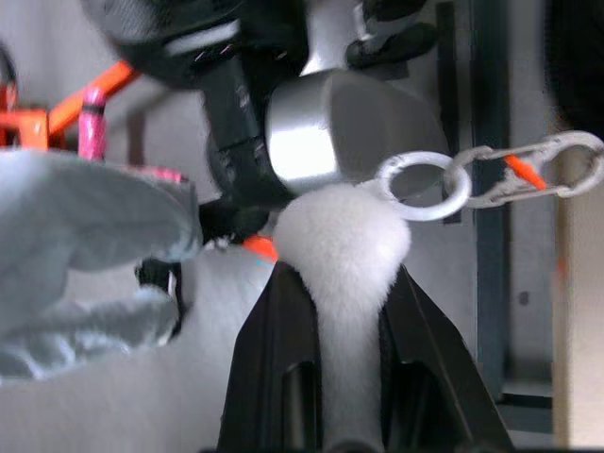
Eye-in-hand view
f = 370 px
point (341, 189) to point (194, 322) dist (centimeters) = 87.6
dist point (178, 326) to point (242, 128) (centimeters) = 79.6
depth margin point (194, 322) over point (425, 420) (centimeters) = 83.0
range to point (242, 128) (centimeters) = 21.3
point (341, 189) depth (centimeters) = 8.8
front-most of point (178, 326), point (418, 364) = point (418, 364)
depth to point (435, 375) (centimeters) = 5.9
